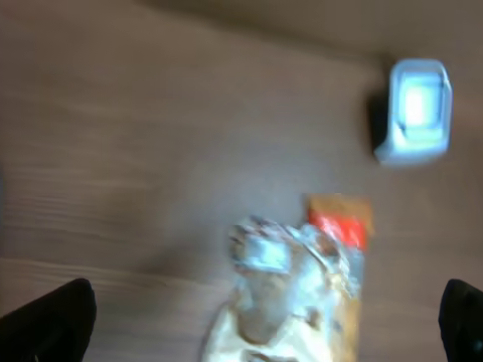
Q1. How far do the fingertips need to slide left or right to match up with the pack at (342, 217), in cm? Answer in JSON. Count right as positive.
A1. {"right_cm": 11.4}

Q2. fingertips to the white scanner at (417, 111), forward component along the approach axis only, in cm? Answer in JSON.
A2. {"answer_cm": 38.0}

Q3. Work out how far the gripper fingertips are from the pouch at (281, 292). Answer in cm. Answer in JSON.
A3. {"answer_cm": 36.9}

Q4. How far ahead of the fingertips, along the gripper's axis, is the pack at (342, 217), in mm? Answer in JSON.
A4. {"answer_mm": 324}

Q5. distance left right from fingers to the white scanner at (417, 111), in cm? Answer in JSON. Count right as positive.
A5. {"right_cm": 21.5}

